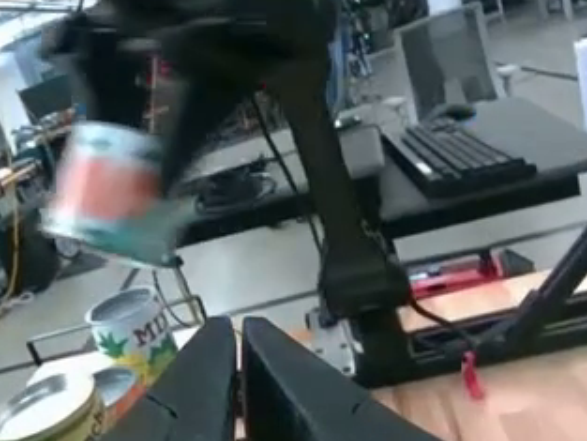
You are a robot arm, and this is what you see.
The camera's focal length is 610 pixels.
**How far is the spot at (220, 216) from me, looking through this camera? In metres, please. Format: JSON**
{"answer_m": 1.073}

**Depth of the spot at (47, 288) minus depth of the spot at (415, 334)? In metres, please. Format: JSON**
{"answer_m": 3.404}

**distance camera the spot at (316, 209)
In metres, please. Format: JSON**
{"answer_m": 0.623}

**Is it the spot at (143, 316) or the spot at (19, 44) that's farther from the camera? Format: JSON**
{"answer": "spot at (19, 44)"}

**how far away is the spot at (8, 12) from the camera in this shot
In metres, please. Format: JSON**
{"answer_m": 4.728}

